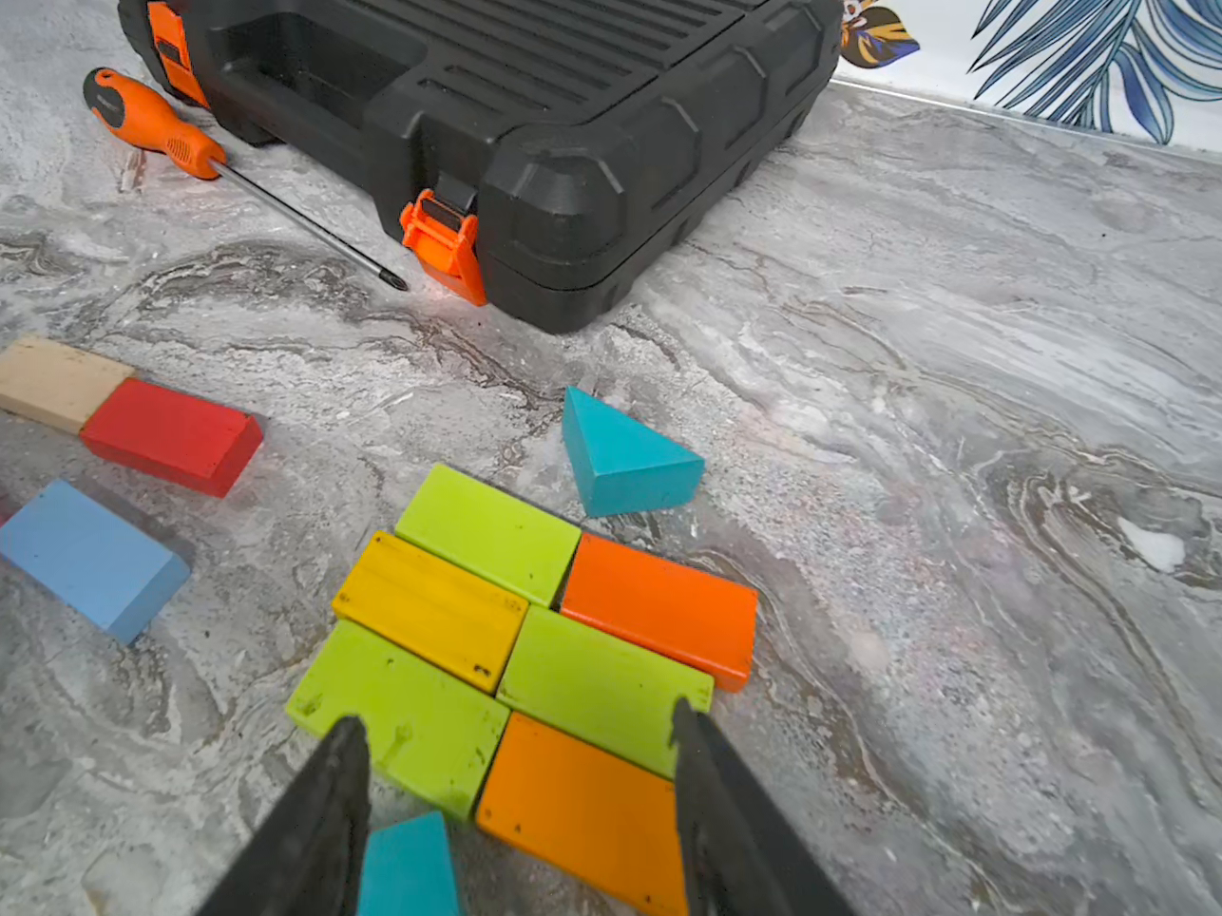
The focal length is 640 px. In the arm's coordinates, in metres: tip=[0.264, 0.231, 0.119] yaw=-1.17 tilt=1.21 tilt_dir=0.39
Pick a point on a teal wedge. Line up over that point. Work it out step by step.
Teal wedge: pixel (620, 452)
Going straight down, the gripper lands at: (520, 872)
Gap right in the picture ≈ 0.033 m
Gap up in the picture ≈ 0.110 m
Picture right, in the arm's axes = (cos(yaw), sin(yaw)) = (cos(-1.17), sin(-1.17)) = (0.390, -0.921)
Picture up, in the arm's axes = (-sin(yaw), cos(yaw)) = (0.921, 0.390)
Move = gap right × picture right + gap up × picture up = 0.033 × (0.390, -0.921) + 0.110 × (0.921, 0.390) = (0.114, 0.013) m
New position = tip + move = (0.264, 0.231) + (0.114, 0.013) = (0.378, 0.244) m
Length of the move = √(0.114² + 0.013²) = 0.115 m
Already lined up (within 0.02 m)? 0.115 ≥ 0.02, so no
